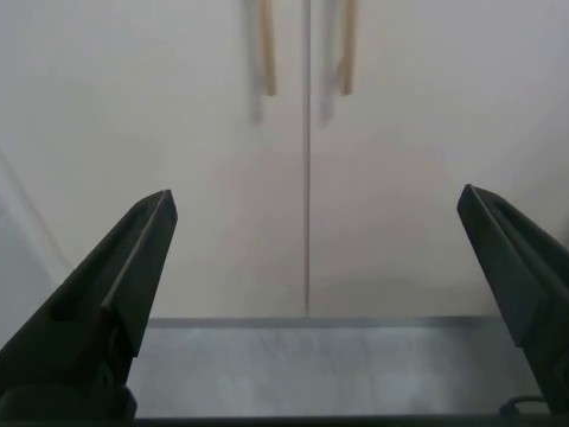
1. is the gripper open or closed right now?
the gripper is open, with its two fingers spread wide apart.
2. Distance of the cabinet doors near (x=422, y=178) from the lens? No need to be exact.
Roughly 50 centimeters.
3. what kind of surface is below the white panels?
it's a plain grey surface that looks like a floor.
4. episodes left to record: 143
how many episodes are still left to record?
there are 143 episodes left to record.
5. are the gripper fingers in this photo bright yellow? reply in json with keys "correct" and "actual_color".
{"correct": false, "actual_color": "dark, nearly black"}
